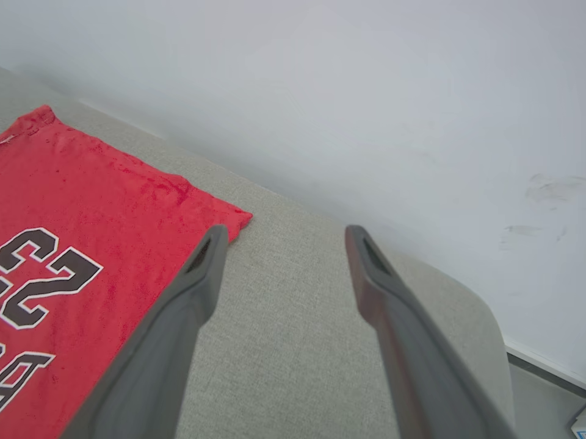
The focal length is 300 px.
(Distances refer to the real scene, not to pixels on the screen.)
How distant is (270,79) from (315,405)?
1.490ft

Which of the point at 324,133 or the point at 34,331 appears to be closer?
the point at 34,331

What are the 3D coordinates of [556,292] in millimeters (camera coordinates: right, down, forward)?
(490, 137, 556)

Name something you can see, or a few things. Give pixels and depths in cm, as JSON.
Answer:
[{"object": "wall", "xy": [380, 91], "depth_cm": 43.5}]

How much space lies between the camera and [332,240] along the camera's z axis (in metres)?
0.408

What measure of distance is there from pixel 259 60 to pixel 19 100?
1.230 feet

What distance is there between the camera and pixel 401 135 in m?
0.466

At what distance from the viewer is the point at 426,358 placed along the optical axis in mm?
64

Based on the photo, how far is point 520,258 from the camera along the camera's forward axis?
0.535 metres

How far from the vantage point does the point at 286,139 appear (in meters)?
0.544

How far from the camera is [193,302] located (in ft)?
0.252

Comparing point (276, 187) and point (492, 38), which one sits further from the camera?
point (276, 187)

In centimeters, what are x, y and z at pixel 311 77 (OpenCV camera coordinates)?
(2.8, -22.1, 45.5)

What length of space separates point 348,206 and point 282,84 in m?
0.260

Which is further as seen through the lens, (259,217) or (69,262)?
(259,217)

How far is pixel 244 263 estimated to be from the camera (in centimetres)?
33.9

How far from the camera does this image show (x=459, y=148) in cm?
44.8

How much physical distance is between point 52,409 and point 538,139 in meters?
0.608
